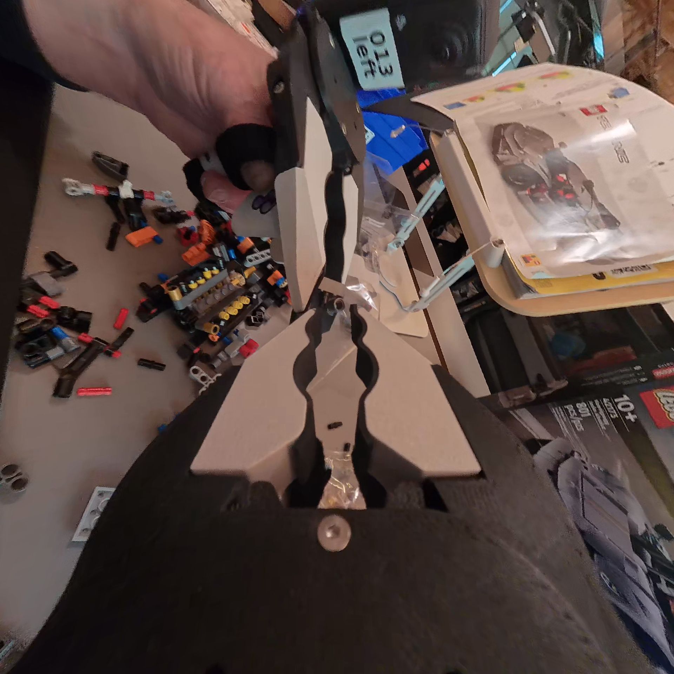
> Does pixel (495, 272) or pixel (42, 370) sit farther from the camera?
pixel (495, 272)
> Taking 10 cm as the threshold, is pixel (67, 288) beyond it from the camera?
yep
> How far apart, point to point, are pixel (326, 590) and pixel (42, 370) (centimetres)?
20.5 cm
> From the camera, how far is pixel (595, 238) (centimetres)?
29.8 cm
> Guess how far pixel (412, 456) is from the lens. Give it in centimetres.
6.6 cm
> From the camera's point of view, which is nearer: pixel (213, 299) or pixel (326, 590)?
pixel (326, 590)
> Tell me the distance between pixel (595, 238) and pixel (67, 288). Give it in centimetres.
46.8 cm
